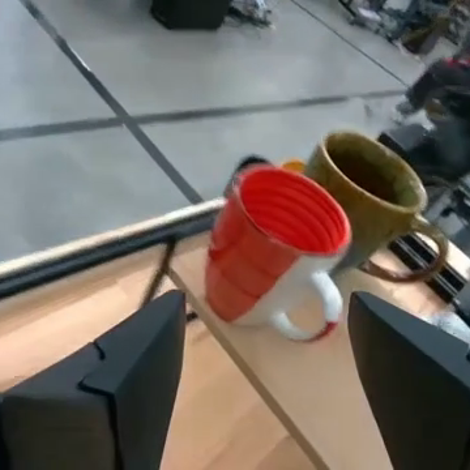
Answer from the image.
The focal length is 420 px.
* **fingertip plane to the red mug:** 0.142 m
